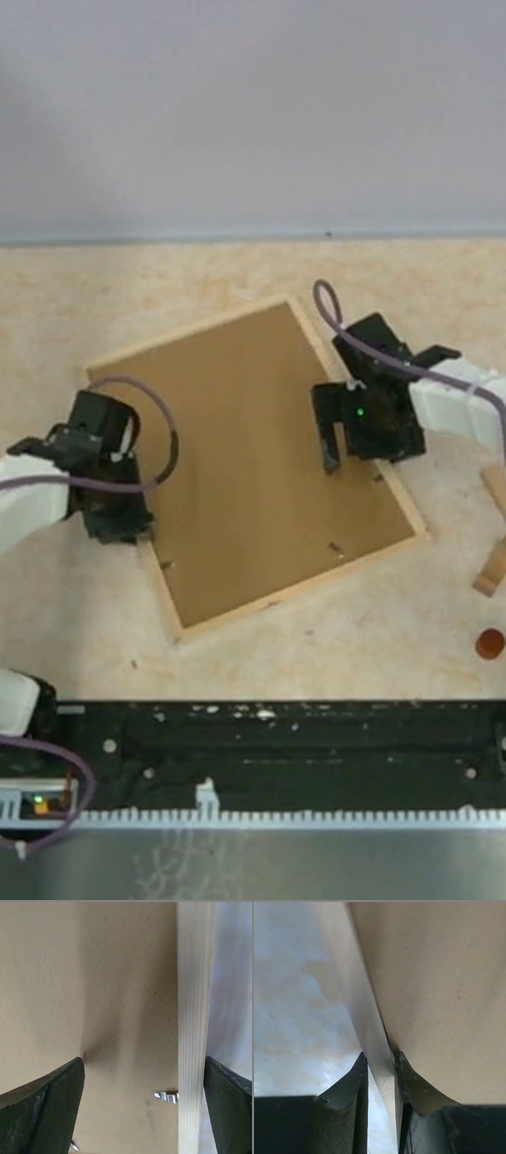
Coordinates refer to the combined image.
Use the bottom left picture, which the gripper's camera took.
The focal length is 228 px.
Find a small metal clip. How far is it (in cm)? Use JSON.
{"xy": [167, 1096], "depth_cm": 16.3}
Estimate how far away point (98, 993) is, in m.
0.134
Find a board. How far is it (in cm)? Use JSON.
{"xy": [31, 980], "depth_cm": 13.8}
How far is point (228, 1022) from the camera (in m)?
0.133
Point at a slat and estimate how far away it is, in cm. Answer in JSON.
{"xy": [193, 1007], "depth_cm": 12.7}
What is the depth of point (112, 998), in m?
0.134
